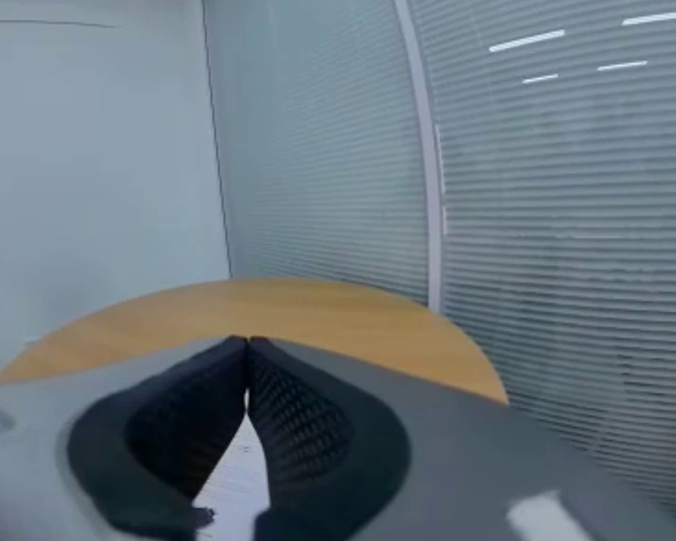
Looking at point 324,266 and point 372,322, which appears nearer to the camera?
point 372,322

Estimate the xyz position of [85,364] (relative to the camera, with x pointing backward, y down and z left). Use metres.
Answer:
(-0.439, 0.236, 0.497)

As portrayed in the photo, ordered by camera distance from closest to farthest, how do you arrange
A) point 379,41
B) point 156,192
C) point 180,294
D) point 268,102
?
point 379,41 < point 180,294 < point 268,102 < point 156,192

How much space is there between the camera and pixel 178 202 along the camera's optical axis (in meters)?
1.344

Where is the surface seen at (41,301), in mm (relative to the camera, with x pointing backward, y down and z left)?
(-892, 258, 1375)

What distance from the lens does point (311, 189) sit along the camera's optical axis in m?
1.004

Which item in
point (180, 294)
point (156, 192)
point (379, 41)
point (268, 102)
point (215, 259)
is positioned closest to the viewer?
point (379, 41)

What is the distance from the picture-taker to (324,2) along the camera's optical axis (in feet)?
2.305

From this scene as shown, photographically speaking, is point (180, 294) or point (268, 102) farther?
point (268, 102)

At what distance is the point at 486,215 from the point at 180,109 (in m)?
1.589

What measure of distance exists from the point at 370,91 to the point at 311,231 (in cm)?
54.1

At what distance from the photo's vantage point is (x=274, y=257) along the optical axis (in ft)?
4.075

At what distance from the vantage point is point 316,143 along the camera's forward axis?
927mm

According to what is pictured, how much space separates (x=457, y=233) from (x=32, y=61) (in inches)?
78.68

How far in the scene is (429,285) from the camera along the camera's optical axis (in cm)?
83.9

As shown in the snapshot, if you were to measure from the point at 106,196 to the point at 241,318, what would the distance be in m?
1.068

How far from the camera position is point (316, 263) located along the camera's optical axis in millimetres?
1094

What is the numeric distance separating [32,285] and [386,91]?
5.631ft

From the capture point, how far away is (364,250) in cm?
94.8

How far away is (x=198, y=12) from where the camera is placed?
3.387ft

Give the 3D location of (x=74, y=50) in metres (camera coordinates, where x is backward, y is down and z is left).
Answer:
(-0.715, -1.104, 1.318)

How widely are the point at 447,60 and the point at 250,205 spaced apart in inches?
39.10

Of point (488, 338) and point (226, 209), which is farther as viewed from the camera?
point (226, 209)
